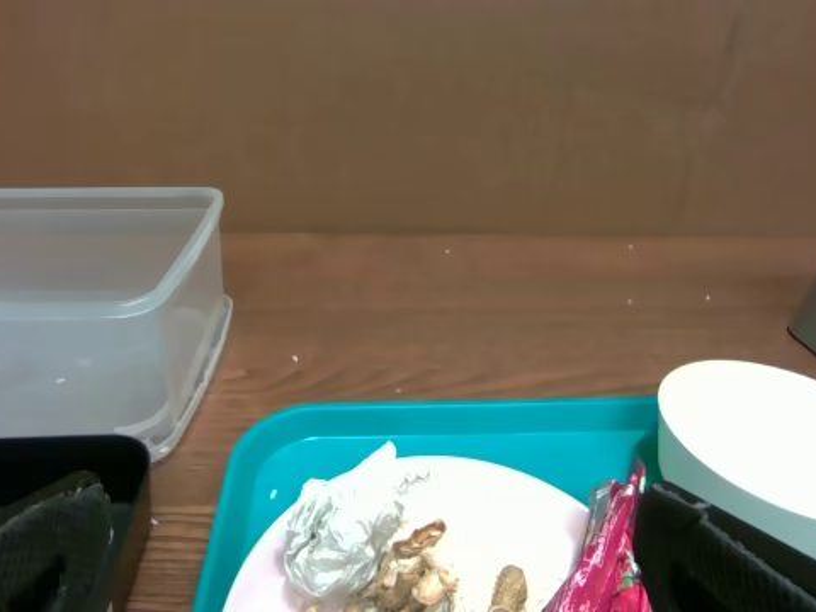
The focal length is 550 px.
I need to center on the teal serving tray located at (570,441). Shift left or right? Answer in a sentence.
To bring the tool in line with the teal serving tray located at (570,441), nudge it right.
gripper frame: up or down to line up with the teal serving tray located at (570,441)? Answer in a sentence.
To aim directly at the teal serving tray located at (570,441), the end effector must shift, in its own frame, down.
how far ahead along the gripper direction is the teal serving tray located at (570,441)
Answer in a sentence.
Depth-wise, along the approach, the teal serving tray located at (570,441) lies in front of the fingers by 195 mm.
